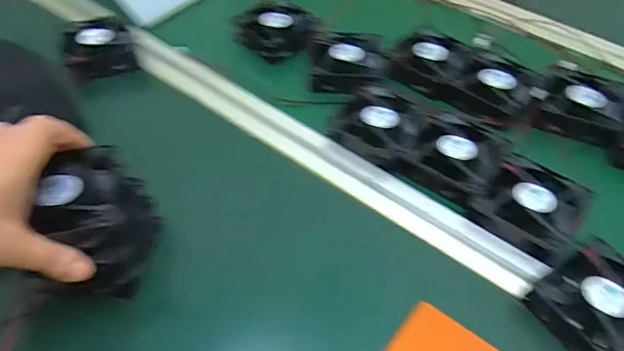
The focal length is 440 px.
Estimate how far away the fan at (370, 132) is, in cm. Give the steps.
Opposite edges: (341, 107), (412, 147)
True size ≈ 8.1 cm
Size in the image = √((412 − 341)² + (147 − 107)²) = 81 px
Distance = focal length × true size / size in the image = 440 × 8.1 / 81 = 44.0 cm
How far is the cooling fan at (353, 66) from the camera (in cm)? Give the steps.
Opposite edges: (312, 62), (387, 62)
True size ≈ 8.5 cm
Size in the image = 387 − 312 = 75 px
Distance = focal length × true size / size in the image = 440 × 8.5 / 75 = 49.9 cm
